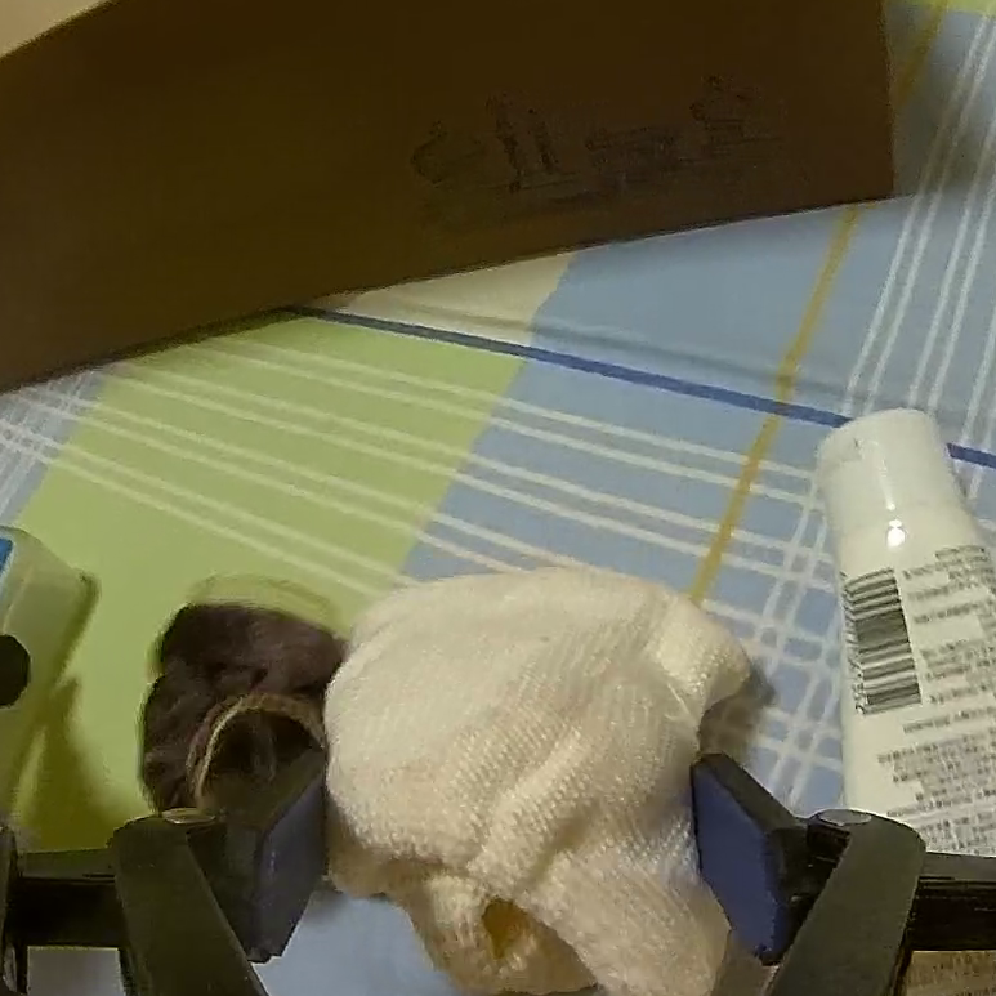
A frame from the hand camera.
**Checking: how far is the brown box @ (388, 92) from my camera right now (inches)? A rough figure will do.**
Depth: 8 inches.

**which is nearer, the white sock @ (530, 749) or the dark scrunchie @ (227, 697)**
Pretty sure it's the white sock.

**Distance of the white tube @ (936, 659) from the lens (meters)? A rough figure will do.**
I'd say 0.16 meters.

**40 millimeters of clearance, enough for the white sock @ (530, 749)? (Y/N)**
N

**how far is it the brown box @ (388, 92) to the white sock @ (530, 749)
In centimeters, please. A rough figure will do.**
It comes to 16 centimeters.

